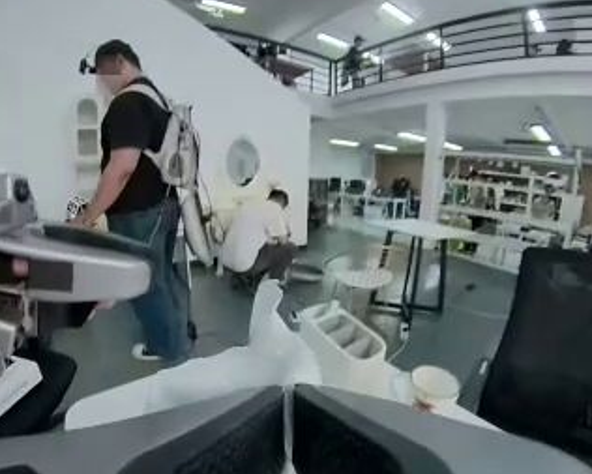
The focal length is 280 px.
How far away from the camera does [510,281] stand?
11.020 ft

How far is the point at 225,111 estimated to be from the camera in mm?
3217

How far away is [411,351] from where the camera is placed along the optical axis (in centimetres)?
185.3

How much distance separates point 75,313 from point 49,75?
3.214m

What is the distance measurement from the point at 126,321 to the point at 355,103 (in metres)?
5.581

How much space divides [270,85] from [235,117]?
723 millimetres

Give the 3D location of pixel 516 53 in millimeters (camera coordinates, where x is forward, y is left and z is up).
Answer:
(3103, -3192, 2686)

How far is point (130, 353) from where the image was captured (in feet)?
5.801

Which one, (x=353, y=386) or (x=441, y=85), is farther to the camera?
(x=441, y=85)

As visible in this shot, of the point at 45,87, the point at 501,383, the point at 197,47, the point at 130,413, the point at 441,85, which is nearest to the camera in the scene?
the point at 130,413

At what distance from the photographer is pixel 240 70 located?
10.590 feet

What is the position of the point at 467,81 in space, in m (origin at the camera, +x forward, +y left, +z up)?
(3.518, -2.514, 2.296)

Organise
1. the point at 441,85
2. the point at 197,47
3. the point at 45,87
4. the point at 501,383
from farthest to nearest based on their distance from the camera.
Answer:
1. the point at 441,85
2. the point at 197,47
3. the point at 45,87
4. the point at 501,383

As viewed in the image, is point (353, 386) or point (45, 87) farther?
point (45, 87)

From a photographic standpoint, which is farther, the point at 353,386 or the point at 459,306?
the point at 459,306

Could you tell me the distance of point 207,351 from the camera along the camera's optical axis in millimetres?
1933

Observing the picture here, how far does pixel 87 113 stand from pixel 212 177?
1.514m

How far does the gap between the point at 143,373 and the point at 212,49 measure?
3404 mm

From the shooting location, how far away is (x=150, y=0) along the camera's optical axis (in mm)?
2379

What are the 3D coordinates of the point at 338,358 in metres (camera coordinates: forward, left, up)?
(0.465, -0.074, -0.212)

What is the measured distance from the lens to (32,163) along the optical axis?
2051 millimetres

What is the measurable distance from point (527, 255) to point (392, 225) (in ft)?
5.644

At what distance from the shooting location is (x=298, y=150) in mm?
4003
